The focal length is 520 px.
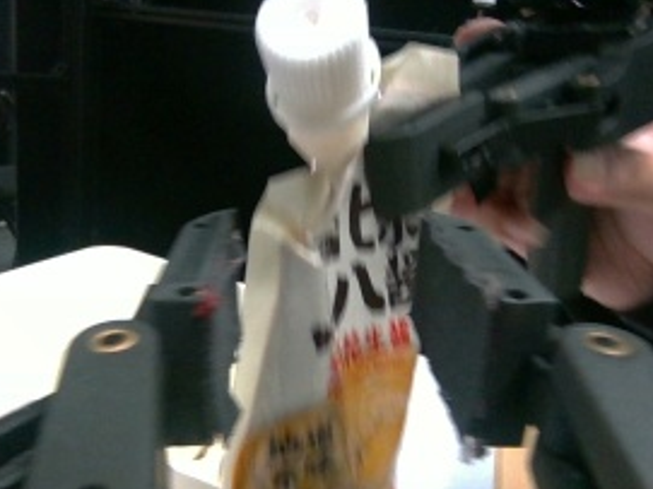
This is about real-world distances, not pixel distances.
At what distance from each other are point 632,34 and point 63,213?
1411mm

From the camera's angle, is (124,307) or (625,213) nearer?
(625,213)

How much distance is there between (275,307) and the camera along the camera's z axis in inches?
5.11

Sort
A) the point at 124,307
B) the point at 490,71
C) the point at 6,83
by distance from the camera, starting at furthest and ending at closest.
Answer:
1. the point at 6,83
2. the point at 124,307
3. the point at 490,71

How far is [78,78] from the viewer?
3.905ft

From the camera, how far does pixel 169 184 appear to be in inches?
48.75

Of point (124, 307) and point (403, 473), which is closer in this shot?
point (403, 473)

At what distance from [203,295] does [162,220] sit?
1257mm

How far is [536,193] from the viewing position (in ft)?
0.67

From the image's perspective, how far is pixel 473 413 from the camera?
82 millimetres

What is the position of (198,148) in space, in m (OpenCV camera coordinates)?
(-0.297, -0.223, 1.187)

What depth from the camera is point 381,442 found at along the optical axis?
0.509 feet

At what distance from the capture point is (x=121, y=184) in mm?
1292

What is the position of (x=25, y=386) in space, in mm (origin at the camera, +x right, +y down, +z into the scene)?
(-173, 82, 286)

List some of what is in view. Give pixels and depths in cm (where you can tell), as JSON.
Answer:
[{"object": "pouch", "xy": [324, 360], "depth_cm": 13.9}, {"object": "ribbed cap", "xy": [316, 30]}]

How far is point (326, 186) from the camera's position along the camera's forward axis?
13.2 cm

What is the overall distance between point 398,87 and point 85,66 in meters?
1.24

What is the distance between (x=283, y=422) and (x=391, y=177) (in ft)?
0.23
